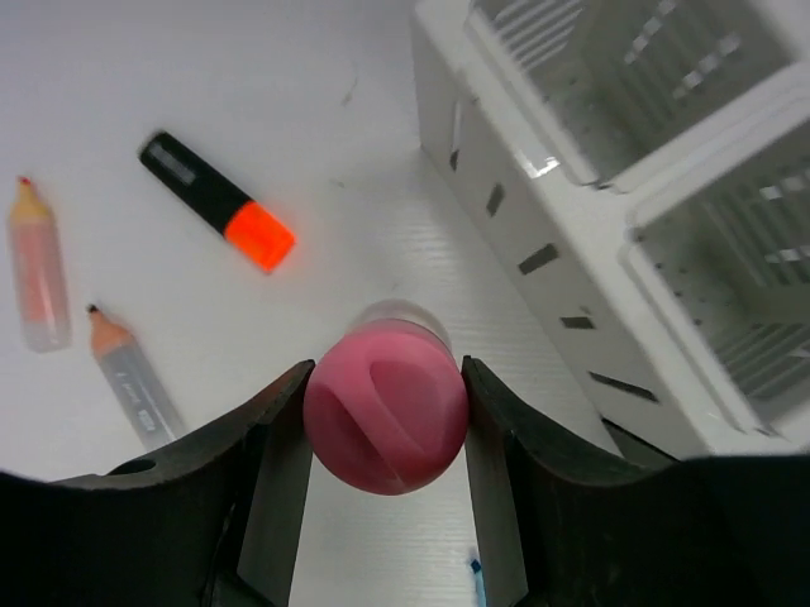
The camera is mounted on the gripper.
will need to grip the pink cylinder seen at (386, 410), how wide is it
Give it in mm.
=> 43 mm
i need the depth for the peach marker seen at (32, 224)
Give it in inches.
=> Estimated at 11 in.
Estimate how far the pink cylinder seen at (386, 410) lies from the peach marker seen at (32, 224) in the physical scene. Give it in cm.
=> Looks like 28 cm.
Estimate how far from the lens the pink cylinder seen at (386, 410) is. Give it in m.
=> It's roughly 0.12 m from the lens.
